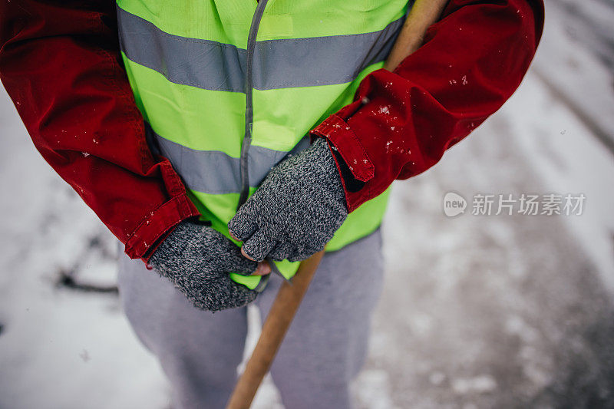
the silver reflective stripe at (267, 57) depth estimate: 536 mm
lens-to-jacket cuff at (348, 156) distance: 534 mm
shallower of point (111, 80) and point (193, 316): point (111, 80)
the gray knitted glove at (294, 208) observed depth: 546 mm
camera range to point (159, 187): 589 mm
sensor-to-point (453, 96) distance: 540 mm
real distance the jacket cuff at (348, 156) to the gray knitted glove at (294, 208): 85 mm
